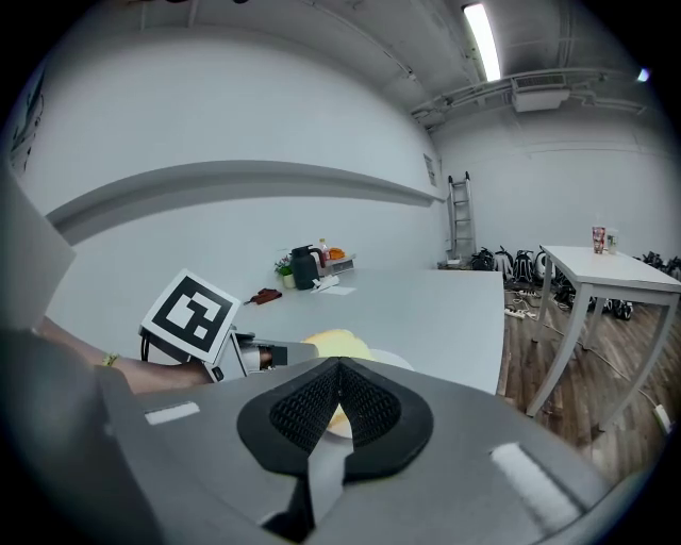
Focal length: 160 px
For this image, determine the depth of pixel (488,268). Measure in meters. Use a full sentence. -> Pixel (488,268) has a depth from the camera of 1.823 meters.
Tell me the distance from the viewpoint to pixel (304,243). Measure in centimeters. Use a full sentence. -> The depth of pixel (304,243) is 103.5 centimeters.
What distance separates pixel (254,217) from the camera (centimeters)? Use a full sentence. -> The camera is separated from pixel (254,217) by 83.0 centimeters.
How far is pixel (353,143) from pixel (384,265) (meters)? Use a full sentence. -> The Euclidean distance from pixel (353,143) to pixel (384,265) measures 1.129 meters.
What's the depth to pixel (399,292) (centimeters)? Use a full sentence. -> Measured from the camera, pixel (399,292) is 53.3 centimeters away.
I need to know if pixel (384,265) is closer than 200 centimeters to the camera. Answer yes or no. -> yes
